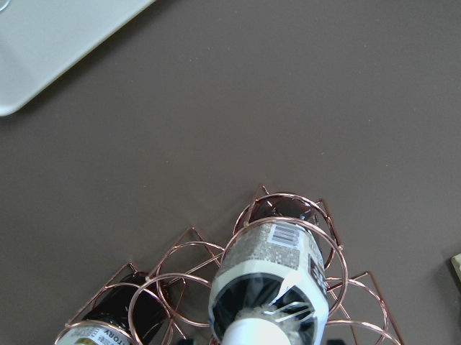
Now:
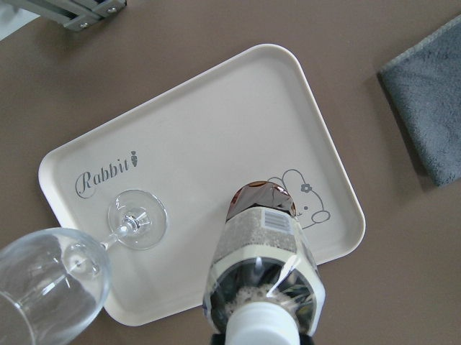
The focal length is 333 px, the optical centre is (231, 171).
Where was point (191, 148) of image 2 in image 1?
out of view
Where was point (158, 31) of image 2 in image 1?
out of view
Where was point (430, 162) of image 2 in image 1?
out of view
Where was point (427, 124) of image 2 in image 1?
out of view
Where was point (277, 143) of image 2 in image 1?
out of view
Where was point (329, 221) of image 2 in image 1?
out of view
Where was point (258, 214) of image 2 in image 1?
moved
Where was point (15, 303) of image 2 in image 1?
out of view
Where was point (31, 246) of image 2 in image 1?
out of view
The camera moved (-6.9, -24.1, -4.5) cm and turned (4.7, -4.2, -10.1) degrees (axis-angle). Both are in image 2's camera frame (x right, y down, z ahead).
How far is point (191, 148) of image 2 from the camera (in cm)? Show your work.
Match in image 1: out of view, so can't triangulate
Depth: about 34.6 cm
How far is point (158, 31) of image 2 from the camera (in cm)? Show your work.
Match in image 1: out of view, so can't triangulate
Depth: about 32.9 cm
